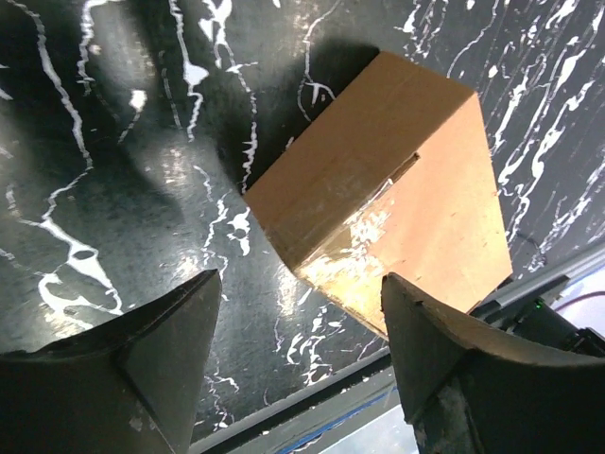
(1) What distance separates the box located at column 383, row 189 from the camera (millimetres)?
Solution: 133mm
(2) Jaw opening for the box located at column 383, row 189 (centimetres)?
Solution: 9.0cm
